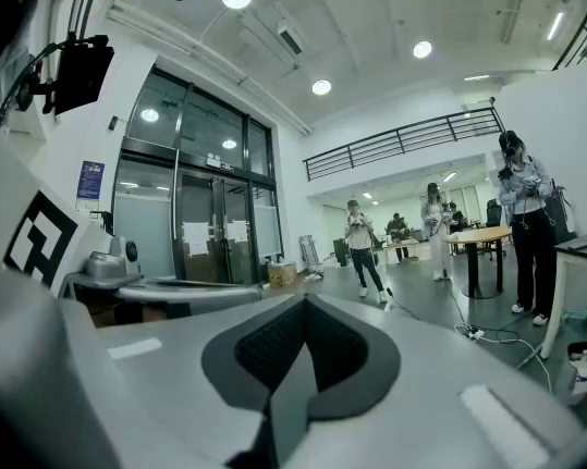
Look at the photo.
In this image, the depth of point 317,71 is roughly 3.21 meters.
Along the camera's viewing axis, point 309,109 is 4.52 meters out.
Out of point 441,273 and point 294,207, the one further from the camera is point 294,207.
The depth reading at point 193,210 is 2.69 meters.
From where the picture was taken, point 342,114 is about 4.46 meters away.
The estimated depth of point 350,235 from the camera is 2.54 meters.
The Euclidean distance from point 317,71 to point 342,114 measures 1.68 meters.
